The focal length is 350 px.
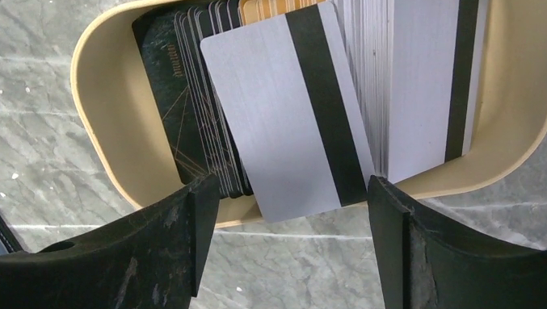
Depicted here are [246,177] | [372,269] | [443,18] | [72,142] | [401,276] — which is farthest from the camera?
[372,269]

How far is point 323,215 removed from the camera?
0.215 m

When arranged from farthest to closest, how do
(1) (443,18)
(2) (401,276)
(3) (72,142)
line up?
(3) (72,142) → (1) (443,18) → (2) (401,276)

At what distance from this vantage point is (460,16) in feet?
0.425

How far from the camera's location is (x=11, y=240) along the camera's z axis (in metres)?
0.243

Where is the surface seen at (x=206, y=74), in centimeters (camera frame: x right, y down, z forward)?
(-2.7, -3.3, 14.4)

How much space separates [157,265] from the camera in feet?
0.305

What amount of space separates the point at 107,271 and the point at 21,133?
0.179m

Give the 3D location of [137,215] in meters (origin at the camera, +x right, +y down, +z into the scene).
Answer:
(-0.037, 0.017, 0.102)

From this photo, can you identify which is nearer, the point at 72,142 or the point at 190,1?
the point at 190,1

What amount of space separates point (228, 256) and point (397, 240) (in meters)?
0.159

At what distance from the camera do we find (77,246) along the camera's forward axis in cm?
7.8

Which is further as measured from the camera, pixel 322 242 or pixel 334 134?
pixel 322 242

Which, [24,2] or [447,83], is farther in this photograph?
[24,2]

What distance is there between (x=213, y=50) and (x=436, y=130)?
0.098 metres

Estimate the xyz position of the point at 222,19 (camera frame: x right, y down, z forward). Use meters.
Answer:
(-0.019, -0.052, 0.134)

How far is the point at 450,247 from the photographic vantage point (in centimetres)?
6.5

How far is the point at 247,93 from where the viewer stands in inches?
5.27

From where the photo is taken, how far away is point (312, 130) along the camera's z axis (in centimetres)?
13.9

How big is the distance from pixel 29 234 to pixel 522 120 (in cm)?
29.0

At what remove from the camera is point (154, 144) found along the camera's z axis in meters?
0.184

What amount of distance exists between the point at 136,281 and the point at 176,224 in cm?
2.5
